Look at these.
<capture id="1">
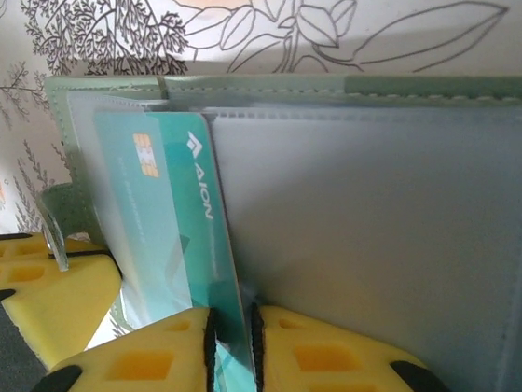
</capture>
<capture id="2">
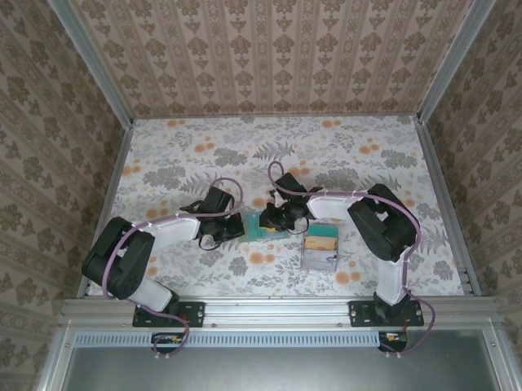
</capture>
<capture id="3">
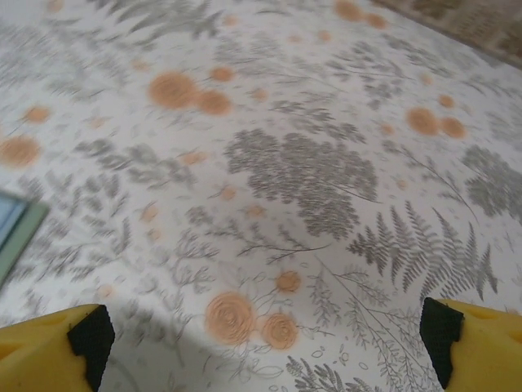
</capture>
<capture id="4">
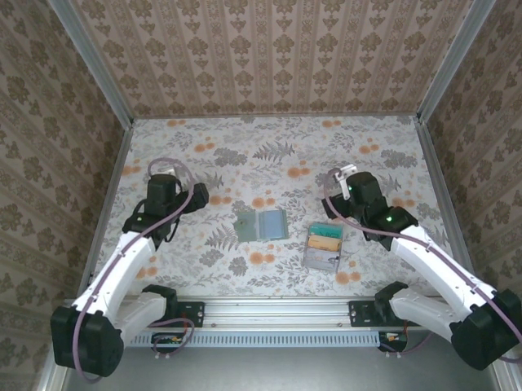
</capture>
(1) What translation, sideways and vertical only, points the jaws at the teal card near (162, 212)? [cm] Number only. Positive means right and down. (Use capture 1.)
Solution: (-2.0, -2.1)
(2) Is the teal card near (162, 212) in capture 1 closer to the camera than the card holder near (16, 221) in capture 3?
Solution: Yep.
